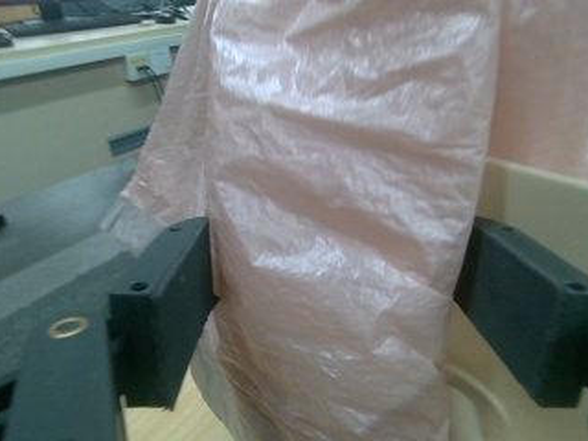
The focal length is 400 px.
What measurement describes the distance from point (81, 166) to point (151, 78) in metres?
0.40

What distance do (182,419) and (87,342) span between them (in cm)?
33.8

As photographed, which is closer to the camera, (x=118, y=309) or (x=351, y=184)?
(x=118, y=309)

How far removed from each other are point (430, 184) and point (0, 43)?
145.5cm

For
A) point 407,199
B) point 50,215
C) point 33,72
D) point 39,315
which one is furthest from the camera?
point 50,215

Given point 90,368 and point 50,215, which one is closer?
point 90,368

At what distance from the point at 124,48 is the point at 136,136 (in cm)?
31.4

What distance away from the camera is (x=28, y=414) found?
4.9cm

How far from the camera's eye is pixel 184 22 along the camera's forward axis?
4.910 ft

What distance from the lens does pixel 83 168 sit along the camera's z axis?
1376 mm

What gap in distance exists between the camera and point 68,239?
1.60 metres

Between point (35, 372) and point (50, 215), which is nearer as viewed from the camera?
point (35, 372)

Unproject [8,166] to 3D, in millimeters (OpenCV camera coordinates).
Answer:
(-867, -164, 1197)

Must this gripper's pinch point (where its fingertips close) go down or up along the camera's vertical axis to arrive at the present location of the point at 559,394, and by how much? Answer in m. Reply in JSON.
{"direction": "down", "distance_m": 0.024}

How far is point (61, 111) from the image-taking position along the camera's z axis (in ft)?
4.08

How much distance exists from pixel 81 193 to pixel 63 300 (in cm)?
76.1

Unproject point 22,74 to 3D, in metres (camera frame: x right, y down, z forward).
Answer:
(-0.763, -0.411, 1.111)

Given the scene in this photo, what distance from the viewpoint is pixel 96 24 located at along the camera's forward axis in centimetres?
141.9

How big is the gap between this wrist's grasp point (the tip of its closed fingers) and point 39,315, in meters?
1.44

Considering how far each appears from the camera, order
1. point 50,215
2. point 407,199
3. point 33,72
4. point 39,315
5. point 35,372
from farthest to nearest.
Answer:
point 50,215 → point 39,315 → point 33,72 → point 407,199 → point 35,372

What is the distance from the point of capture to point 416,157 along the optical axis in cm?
9.2

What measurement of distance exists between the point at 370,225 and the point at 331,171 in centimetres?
1.6

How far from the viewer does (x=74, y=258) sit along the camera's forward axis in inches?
58.82

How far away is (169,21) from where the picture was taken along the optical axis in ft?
4.92

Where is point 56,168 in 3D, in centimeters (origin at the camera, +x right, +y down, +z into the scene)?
(-78.5, -17.3, 130.5)

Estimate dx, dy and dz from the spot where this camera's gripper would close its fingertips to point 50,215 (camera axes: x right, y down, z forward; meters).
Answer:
(-1.085, -0.028, 1.634)

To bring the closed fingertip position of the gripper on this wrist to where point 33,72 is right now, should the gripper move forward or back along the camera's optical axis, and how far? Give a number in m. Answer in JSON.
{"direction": "forward", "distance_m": 1.021}
